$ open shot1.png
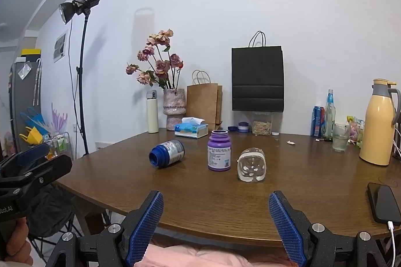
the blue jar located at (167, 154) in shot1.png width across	6.4 centimeters.
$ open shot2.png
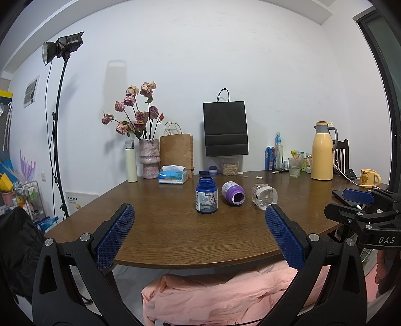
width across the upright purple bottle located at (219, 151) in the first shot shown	6.0 centimeters.
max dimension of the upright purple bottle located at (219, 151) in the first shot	10.7 centimeters.
